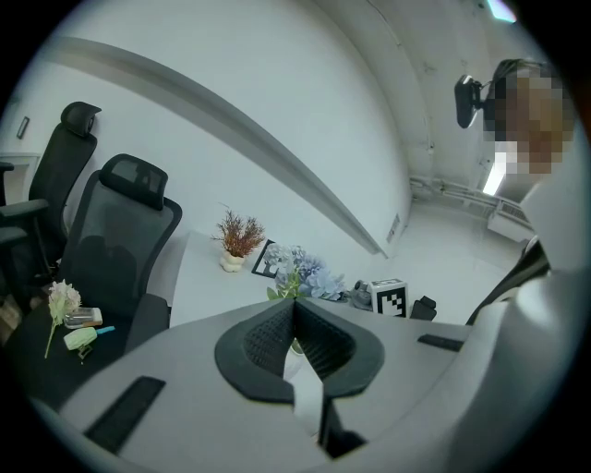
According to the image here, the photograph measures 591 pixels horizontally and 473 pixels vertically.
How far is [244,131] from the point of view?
73.1 centimetres

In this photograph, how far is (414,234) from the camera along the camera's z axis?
250.7 cm

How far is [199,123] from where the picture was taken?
585 mm

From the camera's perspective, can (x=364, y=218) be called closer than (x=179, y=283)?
No

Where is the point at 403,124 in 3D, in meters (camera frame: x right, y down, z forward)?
(1.566, -1.551, 1.369)

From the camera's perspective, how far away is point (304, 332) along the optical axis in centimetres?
9.2

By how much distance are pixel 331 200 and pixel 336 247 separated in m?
0.631

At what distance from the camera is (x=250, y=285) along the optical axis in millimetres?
575

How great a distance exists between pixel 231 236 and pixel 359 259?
2.170 metres

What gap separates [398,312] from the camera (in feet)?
0.540

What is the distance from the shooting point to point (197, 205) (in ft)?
2.413

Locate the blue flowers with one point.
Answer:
(299, 272)

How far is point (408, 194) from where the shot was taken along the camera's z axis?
2.413 metres

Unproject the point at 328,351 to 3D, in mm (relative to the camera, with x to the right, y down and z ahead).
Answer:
(22, 74, 70)

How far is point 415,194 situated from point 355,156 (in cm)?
259.3

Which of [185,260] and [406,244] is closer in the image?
[185,260]

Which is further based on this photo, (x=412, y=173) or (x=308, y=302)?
(x=412, y=173)

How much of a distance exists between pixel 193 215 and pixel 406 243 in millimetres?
3607
